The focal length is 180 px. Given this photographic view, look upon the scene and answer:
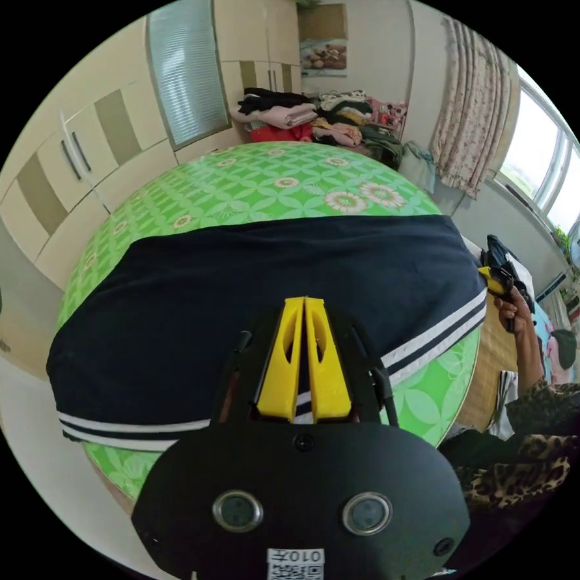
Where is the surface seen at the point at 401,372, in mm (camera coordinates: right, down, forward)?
(152, 111, 204)

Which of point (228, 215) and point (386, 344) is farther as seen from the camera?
point (228, 215)

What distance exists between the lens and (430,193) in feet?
4.413

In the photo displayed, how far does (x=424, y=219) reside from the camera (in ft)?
1.227

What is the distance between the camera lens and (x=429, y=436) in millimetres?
152

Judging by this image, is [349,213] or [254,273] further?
[349,213]

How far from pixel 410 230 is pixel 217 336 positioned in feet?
1.413

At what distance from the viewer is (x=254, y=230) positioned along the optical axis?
13.12 inches

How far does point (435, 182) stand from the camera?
4.167 ft

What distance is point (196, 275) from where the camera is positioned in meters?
0.286

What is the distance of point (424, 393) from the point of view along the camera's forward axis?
186mm

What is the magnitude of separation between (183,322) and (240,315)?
9.1 cm

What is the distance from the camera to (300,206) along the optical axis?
404mm

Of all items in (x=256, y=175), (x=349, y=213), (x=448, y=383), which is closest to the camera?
(x=448, y=383)

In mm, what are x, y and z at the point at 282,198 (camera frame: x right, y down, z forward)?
(-19, -232, 430)

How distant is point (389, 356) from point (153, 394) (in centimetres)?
33.4

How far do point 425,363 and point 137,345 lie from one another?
1.460 feet

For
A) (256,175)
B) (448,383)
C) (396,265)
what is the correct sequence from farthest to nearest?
(256,175), (396,265), (448,383)

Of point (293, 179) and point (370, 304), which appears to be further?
point (293, 179)

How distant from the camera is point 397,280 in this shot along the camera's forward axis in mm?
274

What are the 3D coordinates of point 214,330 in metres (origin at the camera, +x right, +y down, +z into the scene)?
(-0.106, 0.055, 0.239)

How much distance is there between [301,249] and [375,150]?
173.7 centimetres

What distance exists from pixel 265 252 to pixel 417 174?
1.890m
